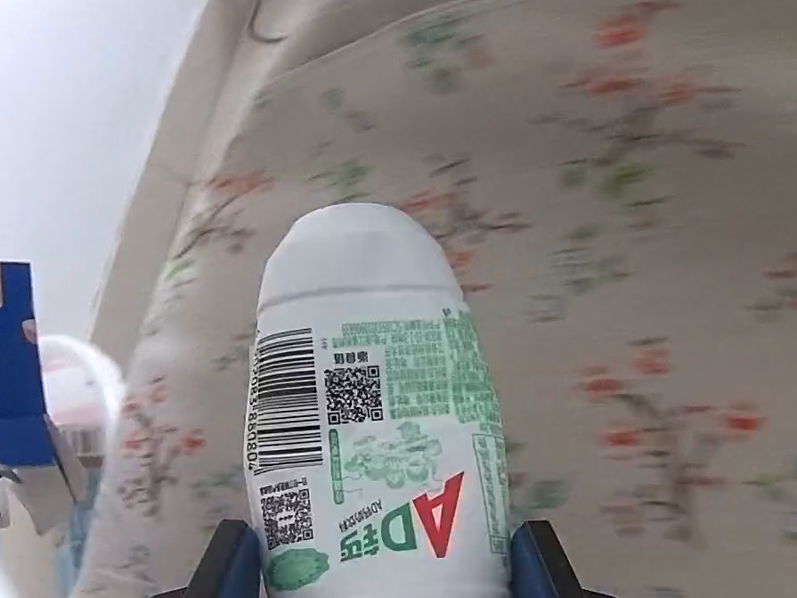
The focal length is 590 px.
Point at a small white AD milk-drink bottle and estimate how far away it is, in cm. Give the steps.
Position in the image: (386, 464)
Edge pixels: (250, 507), (507, 483)
Size in the image = √((507 − 250)² + (507 − 483)²) = 258 px
Real size ≈ 4.9 cm
Distance from the camera = focal length × real size ÷ size in the image = 590 × 4.9 ÷ 258 = 11.2 cm
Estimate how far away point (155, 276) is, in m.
0.754
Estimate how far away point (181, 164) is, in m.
0.788
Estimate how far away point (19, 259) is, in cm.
57.3
